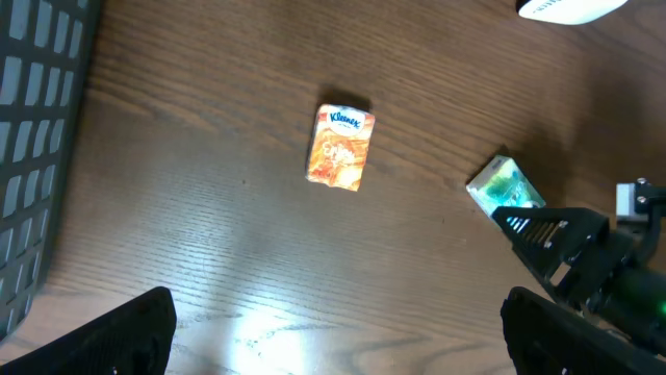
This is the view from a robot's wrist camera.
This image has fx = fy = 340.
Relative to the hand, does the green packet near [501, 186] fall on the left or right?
To bring the tool in line with the green packet near [501, 186], nudge it right.
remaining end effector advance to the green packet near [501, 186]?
Along the tool axis, the green packet near [501, 186] sits beyond the tool tip by 9.8 inches.
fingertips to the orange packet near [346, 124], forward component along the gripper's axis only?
In the pointing direction, the distance still to close between the jaws and the orange packet near [346, 124] is 9.2 inches.
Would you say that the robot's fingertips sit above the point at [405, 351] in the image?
Yes.
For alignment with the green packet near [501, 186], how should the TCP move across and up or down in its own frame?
To center the green packet near [501, 186] on the tool axis, the gripper moves 6.8 inches to the right and 3.2 inches down.
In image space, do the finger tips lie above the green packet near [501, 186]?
No.
